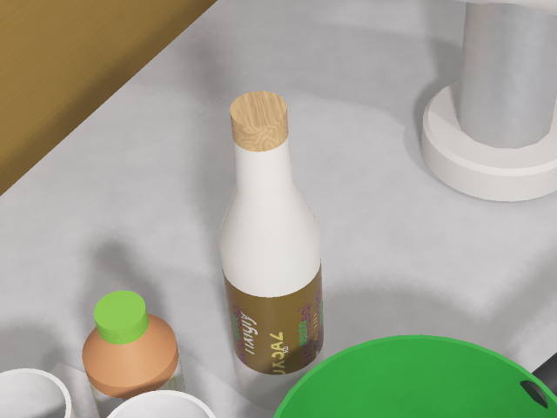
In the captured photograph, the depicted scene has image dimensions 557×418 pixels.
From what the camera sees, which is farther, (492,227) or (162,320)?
(492,227)

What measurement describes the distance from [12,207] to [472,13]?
1.300ft

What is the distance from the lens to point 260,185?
542 mm

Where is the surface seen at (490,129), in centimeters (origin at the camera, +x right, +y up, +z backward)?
(16.5, 6.2, -77.8)

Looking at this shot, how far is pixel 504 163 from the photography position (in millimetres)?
775

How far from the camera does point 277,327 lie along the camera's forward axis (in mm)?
603

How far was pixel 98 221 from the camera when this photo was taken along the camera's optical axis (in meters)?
0.803

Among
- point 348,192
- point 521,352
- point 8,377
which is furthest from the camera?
point 348,192

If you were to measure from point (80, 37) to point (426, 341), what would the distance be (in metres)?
0.665

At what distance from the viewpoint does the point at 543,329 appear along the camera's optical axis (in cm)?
70.0

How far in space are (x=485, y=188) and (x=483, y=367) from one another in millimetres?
236

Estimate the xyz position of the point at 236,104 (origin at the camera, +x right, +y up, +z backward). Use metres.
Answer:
(-0.022, 0.055, -0.528)

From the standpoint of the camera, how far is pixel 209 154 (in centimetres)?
85.5

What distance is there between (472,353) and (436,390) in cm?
4.5

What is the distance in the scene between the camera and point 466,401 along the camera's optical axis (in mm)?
606

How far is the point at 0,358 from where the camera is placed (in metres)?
0.708

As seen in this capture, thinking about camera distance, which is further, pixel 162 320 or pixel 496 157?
pixel 496 157
